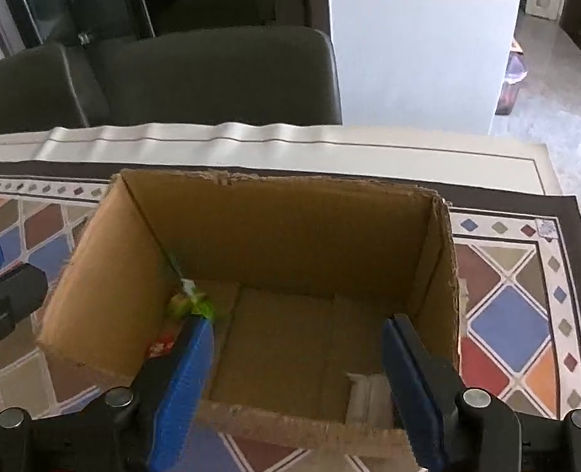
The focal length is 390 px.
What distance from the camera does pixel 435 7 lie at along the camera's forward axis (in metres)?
0.963

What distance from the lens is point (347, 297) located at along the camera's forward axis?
1.111 ft

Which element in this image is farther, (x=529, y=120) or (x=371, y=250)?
(x=529, y=120)

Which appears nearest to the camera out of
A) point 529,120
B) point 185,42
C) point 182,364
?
point 182,364

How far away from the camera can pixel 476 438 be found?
6.6 centimetres

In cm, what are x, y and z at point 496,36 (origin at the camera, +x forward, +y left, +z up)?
(97.9, -64.8, 62.3)

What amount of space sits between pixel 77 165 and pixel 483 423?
61.0 centimetres

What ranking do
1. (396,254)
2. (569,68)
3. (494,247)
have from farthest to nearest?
1. (569,68)
2. (494,247)
3. (396,254)

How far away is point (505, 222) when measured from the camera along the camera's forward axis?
38.5 centimetres

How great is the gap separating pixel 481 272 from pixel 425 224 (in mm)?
153

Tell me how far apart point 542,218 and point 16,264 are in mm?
662

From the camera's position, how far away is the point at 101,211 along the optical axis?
0.251m

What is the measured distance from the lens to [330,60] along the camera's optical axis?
1.613 feet

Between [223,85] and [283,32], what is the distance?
11.8cm

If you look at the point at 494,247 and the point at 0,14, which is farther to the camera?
the point at 0,14

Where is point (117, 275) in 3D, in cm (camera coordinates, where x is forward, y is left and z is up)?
(27.4, 13.1, -3.1)

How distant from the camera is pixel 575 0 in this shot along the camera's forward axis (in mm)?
2003

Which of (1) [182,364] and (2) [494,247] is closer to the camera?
(1) [182,364]

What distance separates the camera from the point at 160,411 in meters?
0.073

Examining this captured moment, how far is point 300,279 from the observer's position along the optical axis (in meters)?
0.331

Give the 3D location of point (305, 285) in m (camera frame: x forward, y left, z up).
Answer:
(0.336, -0.013, -0.043)

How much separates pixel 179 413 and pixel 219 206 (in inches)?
8.07

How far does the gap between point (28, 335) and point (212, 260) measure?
0.816 ft
